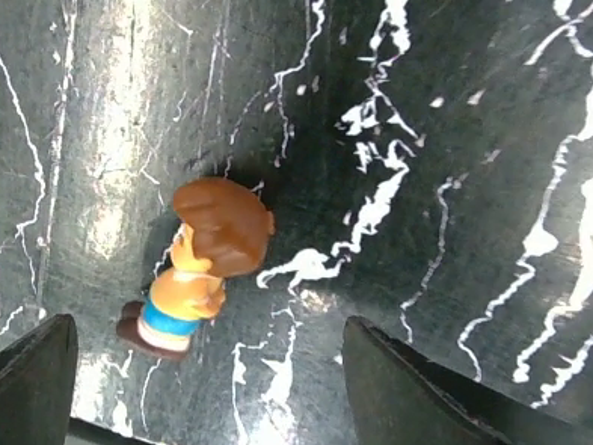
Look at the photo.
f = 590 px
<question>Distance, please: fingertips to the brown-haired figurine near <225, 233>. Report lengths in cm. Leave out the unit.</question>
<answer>3</answer>
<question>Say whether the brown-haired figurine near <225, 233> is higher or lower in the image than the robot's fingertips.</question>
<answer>higher</answer>
